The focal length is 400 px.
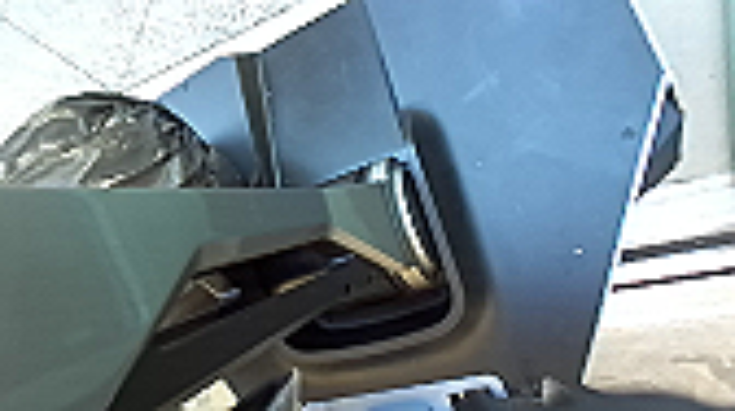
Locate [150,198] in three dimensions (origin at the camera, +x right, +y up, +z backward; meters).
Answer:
(-0.075, 0.002, -0.138)

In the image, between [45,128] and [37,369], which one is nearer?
[37,369]

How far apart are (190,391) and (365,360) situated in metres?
0.288

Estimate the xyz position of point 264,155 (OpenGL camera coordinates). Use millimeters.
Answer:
(-142, 71, -554)

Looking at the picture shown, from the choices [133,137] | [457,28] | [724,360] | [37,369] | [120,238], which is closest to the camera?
[37,369]

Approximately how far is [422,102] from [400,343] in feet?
0.817

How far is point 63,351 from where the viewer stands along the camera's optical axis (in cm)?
10.4

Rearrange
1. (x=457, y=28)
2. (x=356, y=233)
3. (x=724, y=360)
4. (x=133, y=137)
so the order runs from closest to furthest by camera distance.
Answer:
(x=356, y=233) → (x=133, y=137) → (x=457, y=28) → (x=724, y=360)

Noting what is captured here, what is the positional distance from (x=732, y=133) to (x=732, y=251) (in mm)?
167

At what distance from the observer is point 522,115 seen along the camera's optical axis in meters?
0.385

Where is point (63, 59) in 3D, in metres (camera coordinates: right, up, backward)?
(-0.842, 0.410, -1.098)

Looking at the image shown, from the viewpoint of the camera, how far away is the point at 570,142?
1.198 feet

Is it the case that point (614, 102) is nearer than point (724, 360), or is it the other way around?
point (614, 102)

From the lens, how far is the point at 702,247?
570 mm

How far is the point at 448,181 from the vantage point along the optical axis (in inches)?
15.55

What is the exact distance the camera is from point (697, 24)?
1.836 feet

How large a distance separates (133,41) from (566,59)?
104.1cm

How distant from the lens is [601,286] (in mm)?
345

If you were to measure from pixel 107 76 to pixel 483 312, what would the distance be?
1107mm

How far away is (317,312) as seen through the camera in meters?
0.236

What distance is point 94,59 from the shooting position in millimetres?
1050

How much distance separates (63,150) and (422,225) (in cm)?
30.0
